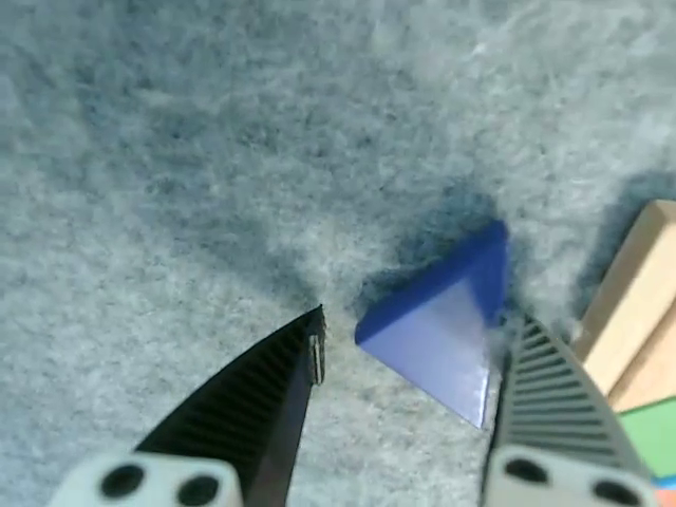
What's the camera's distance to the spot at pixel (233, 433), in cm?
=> Depth: 8.8 cm.
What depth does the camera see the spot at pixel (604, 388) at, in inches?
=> I'd say 4.7 in.
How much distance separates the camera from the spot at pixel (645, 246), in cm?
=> That's 9.6 cm.
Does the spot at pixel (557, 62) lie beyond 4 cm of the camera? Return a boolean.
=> true
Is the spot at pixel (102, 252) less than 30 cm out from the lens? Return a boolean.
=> true
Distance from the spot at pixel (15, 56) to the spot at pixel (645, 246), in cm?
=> About 13.1 cm, straight-line.
